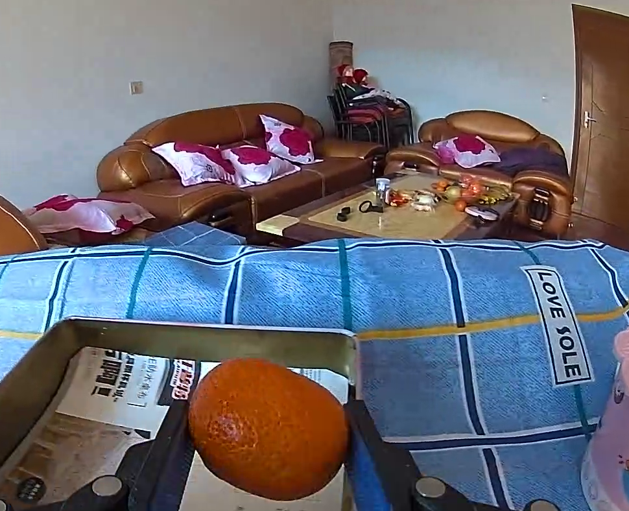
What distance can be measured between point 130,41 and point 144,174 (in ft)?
3.465

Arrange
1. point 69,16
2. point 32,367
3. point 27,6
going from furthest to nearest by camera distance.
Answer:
point 69,16
point 27,6
point 32,367

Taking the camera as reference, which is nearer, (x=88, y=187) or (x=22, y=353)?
(x=22, y=353)

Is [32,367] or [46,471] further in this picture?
[32,367]

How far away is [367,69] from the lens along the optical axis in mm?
4074

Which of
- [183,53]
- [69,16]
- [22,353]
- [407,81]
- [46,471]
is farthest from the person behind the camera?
[407,81]

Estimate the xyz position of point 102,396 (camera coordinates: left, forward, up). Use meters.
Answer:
(0.138, 0.222, -0.090)

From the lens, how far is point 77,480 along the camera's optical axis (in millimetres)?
163

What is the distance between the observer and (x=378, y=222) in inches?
59.88

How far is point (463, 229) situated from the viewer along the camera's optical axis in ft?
4.863

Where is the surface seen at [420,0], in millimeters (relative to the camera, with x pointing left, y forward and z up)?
(-1192, 3496, 2720)

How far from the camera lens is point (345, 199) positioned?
5.947 ft

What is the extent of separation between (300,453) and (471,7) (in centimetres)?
442.4

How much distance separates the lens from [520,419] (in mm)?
209

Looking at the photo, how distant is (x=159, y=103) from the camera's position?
2.570 m

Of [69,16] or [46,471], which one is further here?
[69,16]

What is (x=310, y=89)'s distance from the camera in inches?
154.80

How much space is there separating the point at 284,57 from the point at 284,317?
3830 millimetres

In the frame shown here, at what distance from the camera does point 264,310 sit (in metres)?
0.266

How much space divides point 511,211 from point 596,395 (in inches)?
71.70

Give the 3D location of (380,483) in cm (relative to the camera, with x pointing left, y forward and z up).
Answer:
(-1.6, 7.5, -4.8)

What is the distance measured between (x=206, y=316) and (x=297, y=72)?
3952 mm

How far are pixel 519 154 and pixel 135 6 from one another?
3.129 m
